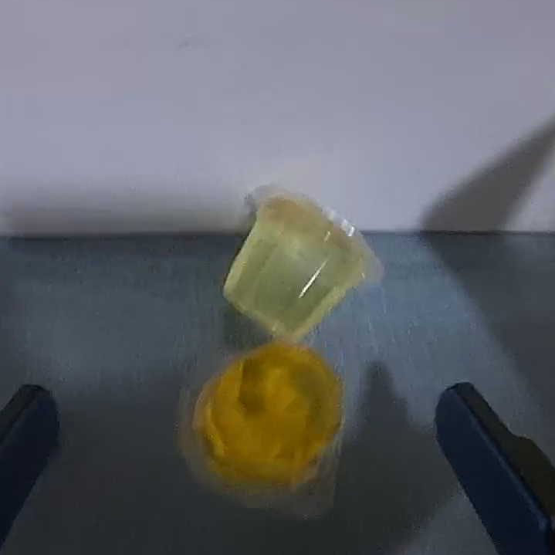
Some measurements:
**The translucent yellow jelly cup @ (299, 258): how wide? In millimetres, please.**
33 millimetres wide.

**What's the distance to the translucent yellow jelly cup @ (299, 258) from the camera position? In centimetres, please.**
Estimated at 13.1 centimetres.

